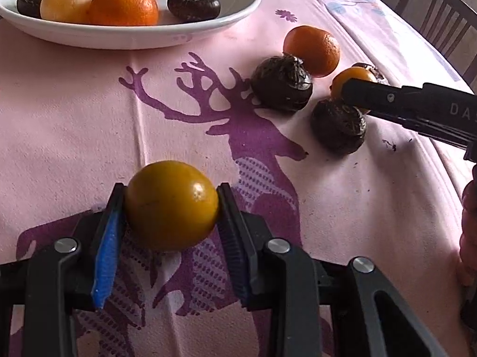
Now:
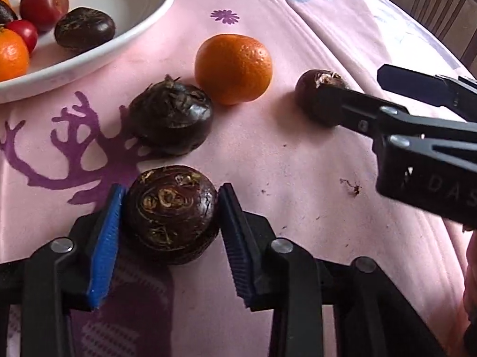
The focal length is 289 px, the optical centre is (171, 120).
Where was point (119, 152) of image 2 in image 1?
[237, 99]
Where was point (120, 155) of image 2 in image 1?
[239, 102]
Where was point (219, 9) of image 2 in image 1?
[281, 9]
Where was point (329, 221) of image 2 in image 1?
[381, 165]
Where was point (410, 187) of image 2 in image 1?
moved
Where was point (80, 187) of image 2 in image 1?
[213, 122]
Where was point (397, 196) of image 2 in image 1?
moved
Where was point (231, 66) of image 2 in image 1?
[318, 47]
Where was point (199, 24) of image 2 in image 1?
[269, 18]
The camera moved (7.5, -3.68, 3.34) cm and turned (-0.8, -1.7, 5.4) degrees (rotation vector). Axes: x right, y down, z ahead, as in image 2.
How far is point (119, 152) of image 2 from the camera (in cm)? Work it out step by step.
Match in image 1: (237, 99)
Lens distortion: small
With the camera's turn undone = (237, 99) rotated by (0.8, 1.7, -5.4) degrees = (244, 88)
Parallax in x = 244 - 119 = 125 px
Pixels from centre = 244 - 171 = 73 px
Depth = (focal length × move right - pixels from centre × move ahead) / parallax = (289 × 7.5 - 73 × 3.34) / 125 = (2167.5 - 243.82) / 125 = 1923.68 / 125 = 15.4 cm
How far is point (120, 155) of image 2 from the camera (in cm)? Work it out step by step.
Match in image 1: (239, 102)
Lens distortion: small
With the camera's turn undone = (239, 102) rotated by (0.8, 1.7, -5.4) degrees = (246, 91)
Parallax in x = 246 - 120 = 126 px
Pixels from centre = 246 - 171 = 75 px
Depth = (focal length × move right - pixels from centre × move ahead) / parallax = (289 × 7.5 - 75 × 3.34) / 126 = (2167.5 - 250.5) / 126 = 1917 / 126 = 15.2 cm
